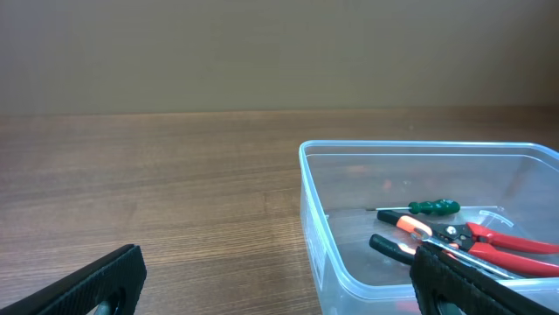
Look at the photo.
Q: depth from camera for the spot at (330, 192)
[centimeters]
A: 34.8 centimeters
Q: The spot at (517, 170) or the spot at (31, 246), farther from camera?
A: the spot at (517, 170)
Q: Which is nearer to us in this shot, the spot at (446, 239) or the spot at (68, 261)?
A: the spot at (68, 261)
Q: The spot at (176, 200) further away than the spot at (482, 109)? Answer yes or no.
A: no
